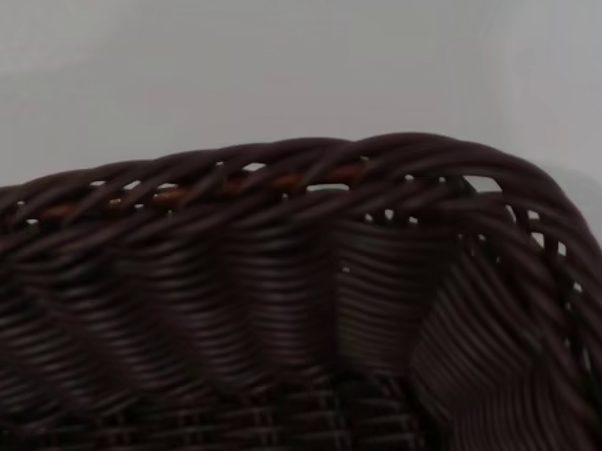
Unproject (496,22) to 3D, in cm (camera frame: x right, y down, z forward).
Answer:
(6.9, -7.2, 28.7)

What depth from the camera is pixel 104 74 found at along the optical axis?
29.3 cm

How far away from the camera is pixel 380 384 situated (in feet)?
0.87

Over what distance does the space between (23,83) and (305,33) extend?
3.89 inches

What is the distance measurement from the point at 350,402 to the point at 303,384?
0.02 metres

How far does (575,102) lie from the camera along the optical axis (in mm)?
279

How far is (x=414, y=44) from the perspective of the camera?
288mm

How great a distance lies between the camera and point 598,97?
0.28 meters

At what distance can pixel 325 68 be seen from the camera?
0.29 m

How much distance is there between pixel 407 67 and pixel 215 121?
70mm

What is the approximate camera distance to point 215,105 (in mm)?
287

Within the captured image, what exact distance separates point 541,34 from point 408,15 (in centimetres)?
4.7

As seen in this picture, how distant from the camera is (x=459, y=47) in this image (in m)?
0.29

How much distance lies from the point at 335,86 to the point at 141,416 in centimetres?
12.7

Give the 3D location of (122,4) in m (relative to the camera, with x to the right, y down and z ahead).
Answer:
(-0.063, -0.079, 0.298)

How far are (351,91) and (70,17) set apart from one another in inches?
4.06

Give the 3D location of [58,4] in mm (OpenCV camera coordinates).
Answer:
(-86, -79, 299)

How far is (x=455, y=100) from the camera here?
0.930ft
